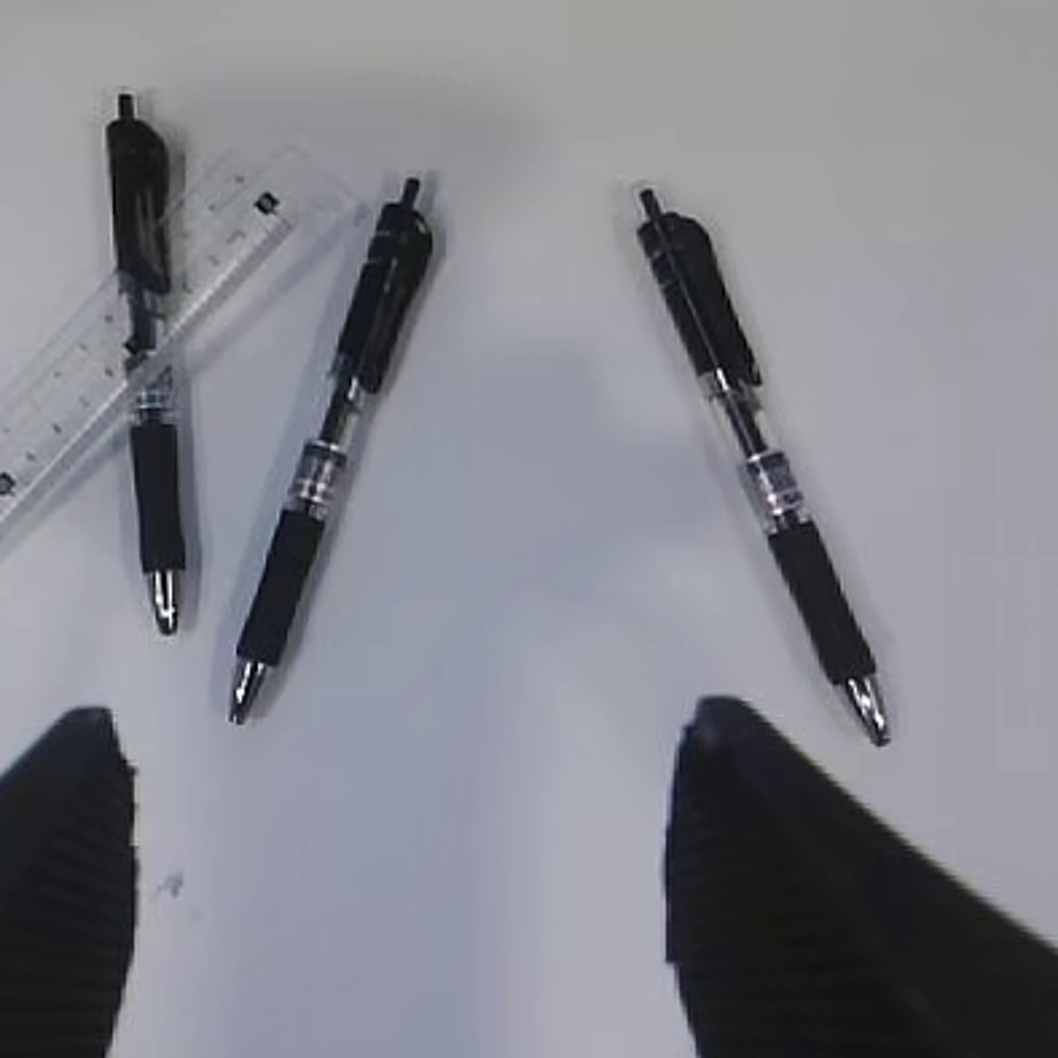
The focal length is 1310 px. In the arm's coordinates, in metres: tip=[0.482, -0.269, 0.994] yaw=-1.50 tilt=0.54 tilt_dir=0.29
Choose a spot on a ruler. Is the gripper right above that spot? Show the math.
Ruler: pixel (30, 441)
Going straight down, the gripper lands at: (479, 648)
Error right in the picture ≈ -0.117 m
Error up in the picture ≈ 0.053 m
Picture right, in the arm's axes = (cos(yaw), sin(yaw)) = (cos(-1.50), sin(-1.50)) = (0.071, -0.997)
Picture up, in the arm's axes = (-sin(yaw), cos(yaw)) = (0.997, 0.071)
Move = error right · picture right + error up · picture up = -0.117 · (0.071, -0.997) + 0.053 · (0.997, 0.071) = (0.045, 0.120) m
Goal = tip + move = (0.482, -0.269) + (0.045, 0.120) = (0.527, -0.149) m
Length of the move = √(0.045² + 0.120²) = 0.128 m
Lined up (within 0.02 m)? 0.128 ≥ 0.02, so no
